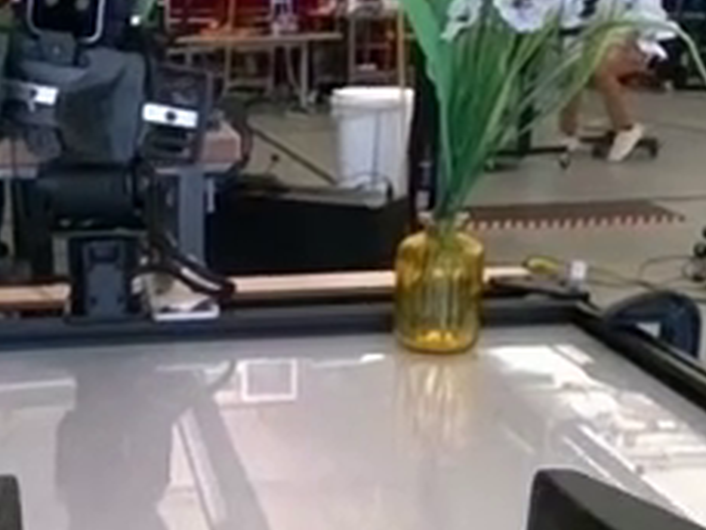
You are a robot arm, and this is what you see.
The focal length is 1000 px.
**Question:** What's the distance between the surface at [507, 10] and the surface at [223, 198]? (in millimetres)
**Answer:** About 1602 mm.

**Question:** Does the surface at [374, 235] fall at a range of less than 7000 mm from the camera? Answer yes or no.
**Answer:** Yes.

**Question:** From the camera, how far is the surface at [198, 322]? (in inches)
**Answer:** About 29.7 in.

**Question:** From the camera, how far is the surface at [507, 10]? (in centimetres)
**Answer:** About 63.6 cm.

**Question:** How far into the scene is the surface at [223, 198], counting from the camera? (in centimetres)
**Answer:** About 219.4 cm.

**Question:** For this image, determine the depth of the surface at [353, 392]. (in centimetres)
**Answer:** About 67.3 cm.

